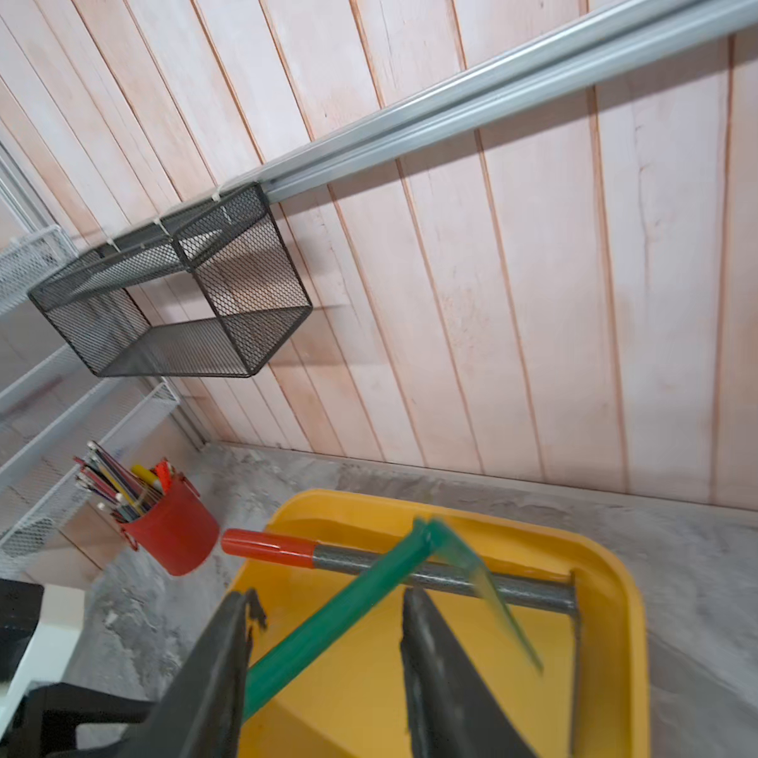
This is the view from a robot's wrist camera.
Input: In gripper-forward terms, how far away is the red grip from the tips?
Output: 24.7 centimetres.
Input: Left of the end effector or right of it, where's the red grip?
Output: Left.
